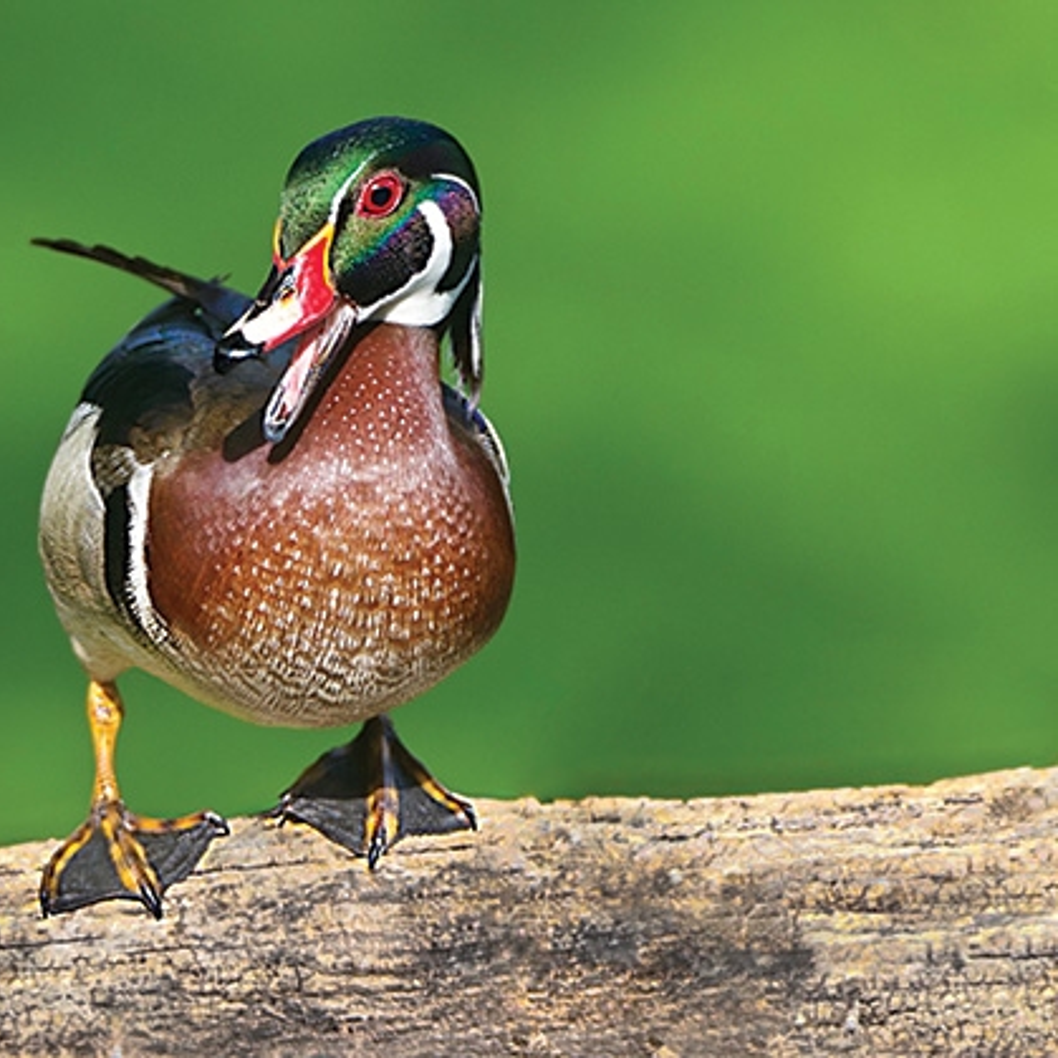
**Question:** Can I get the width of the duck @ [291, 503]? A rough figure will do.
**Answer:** ~6in

